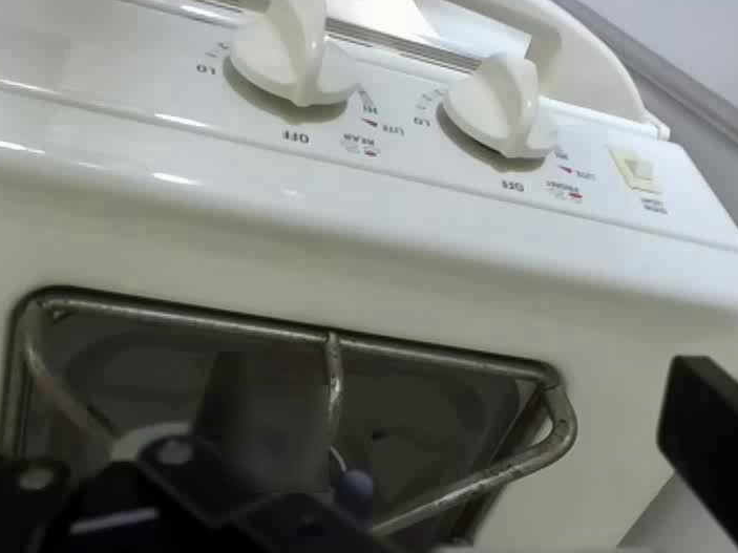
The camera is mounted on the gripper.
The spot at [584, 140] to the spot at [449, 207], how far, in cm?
The distance is about 9.0 cm.
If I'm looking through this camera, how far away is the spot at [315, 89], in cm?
Roughly 27.8 cm.
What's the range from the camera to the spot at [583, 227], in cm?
Roughly 30.5 cm from the viewpoint.
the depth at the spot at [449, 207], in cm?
Looks like 28.3 cm.
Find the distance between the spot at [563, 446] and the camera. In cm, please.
Roughly 32.8 cm from the viewpoint.
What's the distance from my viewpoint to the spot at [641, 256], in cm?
Maybe 30.9 cm.
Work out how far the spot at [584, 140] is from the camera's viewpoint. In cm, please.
About 34.0 cm from the camera.
